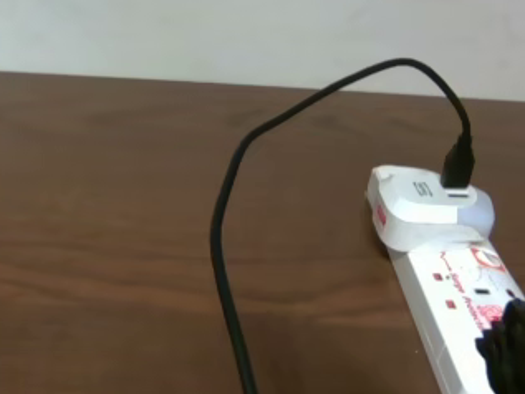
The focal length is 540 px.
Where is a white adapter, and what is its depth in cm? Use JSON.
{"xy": [433, 221], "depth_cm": 34.9}
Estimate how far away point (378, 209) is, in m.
0.374
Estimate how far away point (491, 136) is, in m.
0.532
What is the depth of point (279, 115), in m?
0.551
